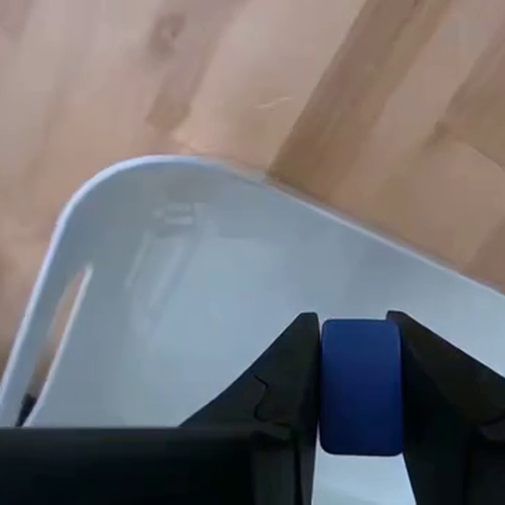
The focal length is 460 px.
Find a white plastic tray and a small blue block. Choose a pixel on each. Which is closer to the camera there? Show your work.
White plastic tray: pixel (176, 267), depth ≈ 17.9 cm
Small blue block: pixel (359, 386), depth ≈ 8.2 cm
Comparison: 8.2 < 17.9
Answer: small blue block
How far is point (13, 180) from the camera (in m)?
0.164
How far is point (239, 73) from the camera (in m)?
0.161
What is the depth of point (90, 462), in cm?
3.5
